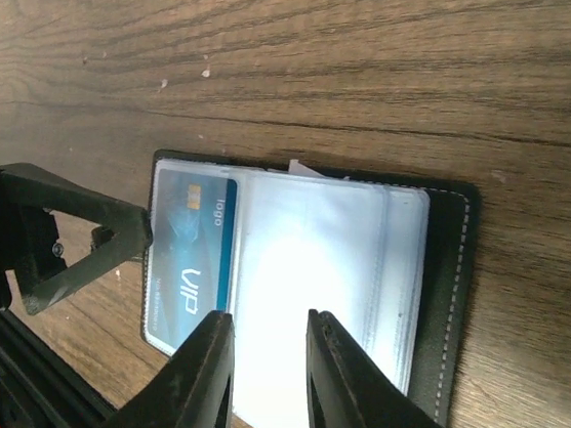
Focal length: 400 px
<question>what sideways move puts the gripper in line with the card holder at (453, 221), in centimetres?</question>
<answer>Right 5.4 centimetres.</answer>
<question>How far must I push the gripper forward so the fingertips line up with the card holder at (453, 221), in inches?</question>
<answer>About 1.2 inches.</answer>
